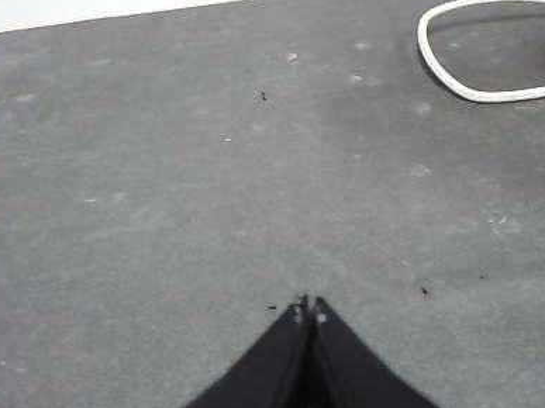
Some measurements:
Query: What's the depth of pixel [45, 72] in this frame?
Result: about 24.9 inches
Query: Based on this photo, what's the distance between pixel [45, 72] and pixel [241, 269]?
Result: about 15.5 inches
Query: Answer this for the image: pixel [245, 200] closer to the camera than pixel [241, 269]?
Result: no
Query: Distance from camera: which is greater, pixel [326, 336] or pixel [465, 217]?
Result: pixel [465, 217]
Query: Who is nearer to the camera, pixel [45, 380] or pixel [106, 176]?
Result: pixel [45, 380]
